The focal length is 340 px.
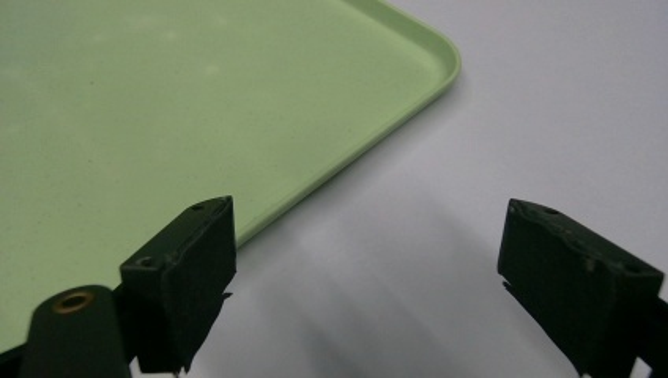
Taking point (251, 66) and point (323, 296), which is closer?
point (323, 296)

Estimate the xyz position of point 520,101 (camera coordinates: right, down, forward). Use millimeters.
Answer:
(110, -52, 199)

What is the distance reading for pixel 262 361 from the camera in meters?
0.121

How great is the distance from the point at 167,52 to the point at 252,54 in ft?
0.167

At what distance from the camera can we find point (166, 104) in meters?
0.182

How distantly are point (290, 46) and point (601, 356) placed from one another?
20.6 cm

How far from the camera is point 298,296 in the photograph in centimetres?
13.4

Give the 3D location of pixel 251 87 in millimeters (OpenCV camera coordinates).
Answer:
(-46, -58, 192)

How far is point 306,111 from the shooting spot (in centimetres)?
18.4

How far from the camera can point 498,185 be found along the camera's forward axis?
16.7 cm

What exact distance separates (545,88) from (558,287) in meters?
0.174

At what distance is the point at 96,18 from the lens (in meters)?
0.221

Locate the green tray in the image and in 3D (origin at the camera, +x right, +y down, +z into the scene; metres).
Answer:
[159, 95], at (-0.094, -0.052, 0.186)

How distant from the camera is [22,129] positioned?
170 millimetres

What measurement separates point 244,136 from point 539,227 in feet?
0.448

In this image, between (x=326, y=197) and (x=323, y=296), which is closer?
(x=323, y=296)

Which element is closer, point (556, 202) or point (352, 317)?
point (352, 317)

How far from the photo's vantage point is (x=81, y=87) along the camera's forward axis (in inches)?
7.36
